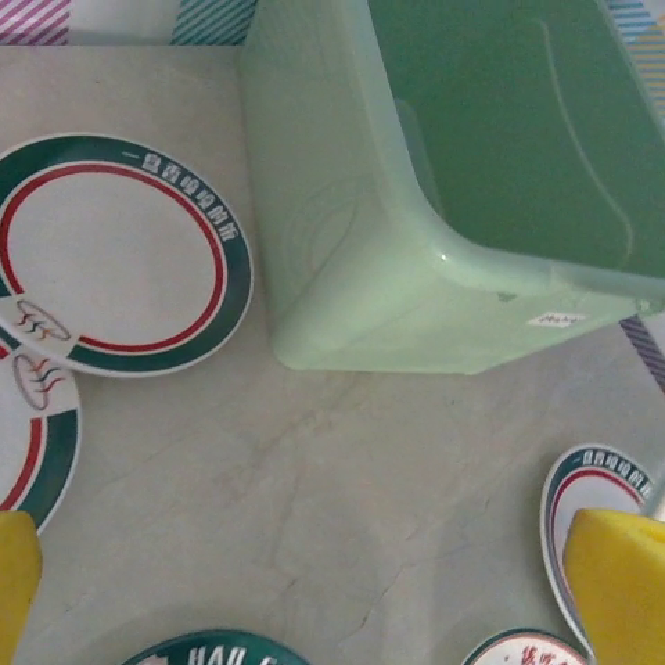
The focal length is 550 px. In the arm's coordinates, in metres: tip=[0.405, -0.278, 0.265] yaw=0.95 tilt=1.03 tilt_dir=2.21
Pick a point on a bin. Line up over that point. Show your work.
Bin: at (485, 182)
Going straight down, the gripper lands at: (95, 602)
Gap right in the picture ≈ 0.252 m
Gap up in the picture ≈ 0.318 m
Picture right, in the arm's axes = (cos(yaw), sin(yaw)) = (cos(0.95), sin(0.95)) = (0.582, 0.813)
Picture up, in the arm's axes = (-sin(yaw), cos(yaw)) = (-0.813, 0.582)
Move = gap right × picture right + gap up × picture up = 0.252 × (0.582, 0.813) + 0.318 × (-0.813, 0.582) = (-0.112, 0.390) m
New position = tip + move = (0.405, -0.278) + (-0.112, 0.390) = (0.293, 0.112) m
Length of the move = √((-0.112)² + 0.390²) = 0.406 m
Lined up before the move (within 0.02 m)? 0.406 ≥ 0.02, so no
